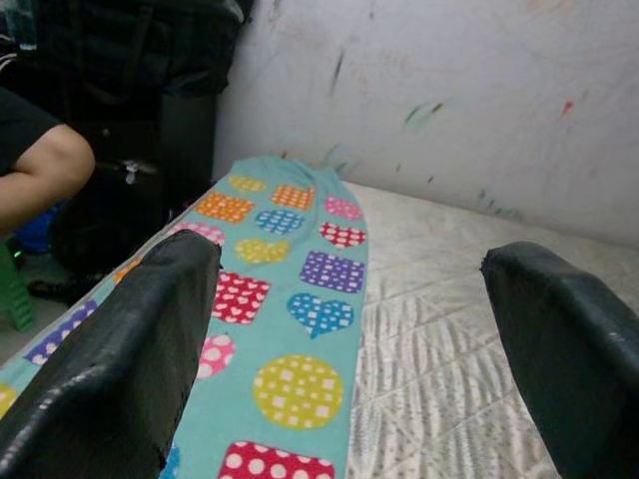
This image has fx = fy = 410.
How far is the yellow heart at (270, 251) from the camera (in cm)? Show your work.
Actual span ≈ 11.3 cm
Endpoints: (237, 251), (289, 251)
Span in pixels = 289 - 237 = 52 px
Distance from the camera = focal length × actual span / span in pixels = 410 × 11.3 / 52 = 89.1 cm
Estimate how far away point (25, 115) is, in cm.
79.1
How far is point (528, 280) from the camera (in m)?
0.08
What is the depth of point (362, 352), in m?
0.67
